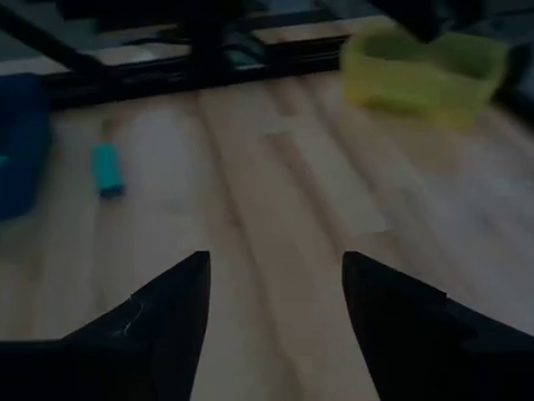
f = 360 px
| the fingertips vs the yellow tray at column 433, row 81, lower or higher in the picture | lower |
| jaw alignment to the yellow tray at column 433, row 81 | right 21.5cm and up 3.9cm |
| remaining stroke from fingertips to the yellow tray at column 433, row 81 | 35.8cm |
